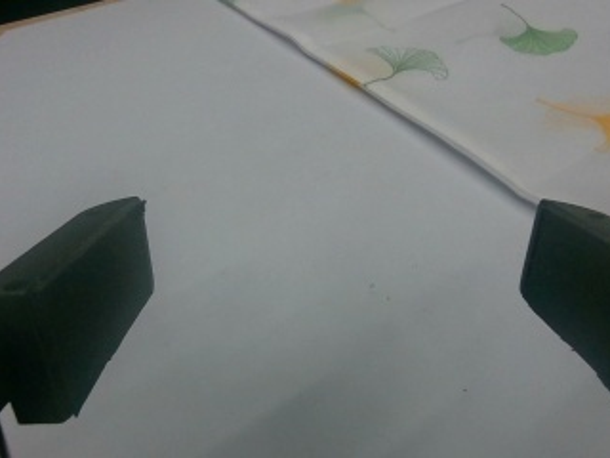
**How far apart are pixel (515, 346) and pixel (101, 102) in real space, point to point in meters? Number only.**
0.255

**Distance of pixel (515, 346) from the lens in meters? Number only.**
0.136

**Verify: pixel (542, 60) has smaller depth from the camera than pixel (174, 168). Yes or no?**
No.

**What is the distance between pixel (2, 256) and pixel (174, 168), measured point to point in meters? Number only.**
0.081

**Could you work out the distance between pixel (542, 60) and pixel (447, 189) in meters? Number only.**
0.147

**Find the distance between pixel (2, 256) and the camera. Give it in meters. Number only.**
0.172

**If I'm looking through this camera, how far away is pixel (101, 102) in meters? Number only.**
0.254

